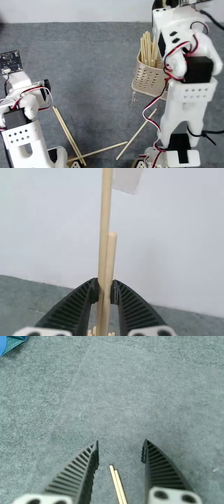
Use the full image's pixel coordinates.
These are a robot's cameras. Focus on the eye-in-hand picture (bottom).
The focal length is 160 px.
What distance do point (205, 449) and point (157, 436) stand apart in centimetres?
8.5

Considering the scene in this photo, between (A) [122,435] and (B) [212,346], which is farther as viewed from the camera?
(B) [212,346]

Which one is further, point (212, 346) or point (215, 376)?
point (212, 346)

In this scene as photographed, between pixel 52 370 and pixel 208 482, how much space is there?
14.07 inches

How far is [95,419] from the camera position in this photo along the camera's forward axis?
29.5 cm

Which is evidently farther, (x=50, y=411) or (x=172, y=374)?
(x=172, y=374)

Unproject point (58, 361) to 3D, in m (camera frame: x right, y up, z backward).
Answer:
(-0.113, 0.126, -0.341)

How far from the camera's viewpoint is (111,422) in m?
0.293

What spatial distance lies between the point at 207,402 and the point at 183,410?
0.053 meters

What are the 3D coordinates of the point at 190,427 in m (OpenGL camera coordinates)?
(0.146, -0.014, -0.292)

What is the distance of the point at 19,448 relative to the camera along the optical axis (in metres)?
0.276

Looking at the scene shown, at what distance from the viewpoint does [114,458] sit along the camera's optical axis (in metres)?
0.271

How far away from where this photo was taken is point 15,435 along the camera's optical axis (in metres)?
0.283

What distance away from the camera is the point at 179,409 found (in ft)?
0.998

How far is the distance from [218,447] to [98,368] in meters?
0.272

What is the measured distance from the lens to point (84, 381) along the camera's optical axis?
0.324 meters

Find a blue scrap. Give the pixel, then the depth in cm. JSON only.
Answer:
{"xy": [10, 343], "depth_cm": 32.3}

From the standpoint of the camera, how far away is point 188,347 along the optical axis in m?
0.359
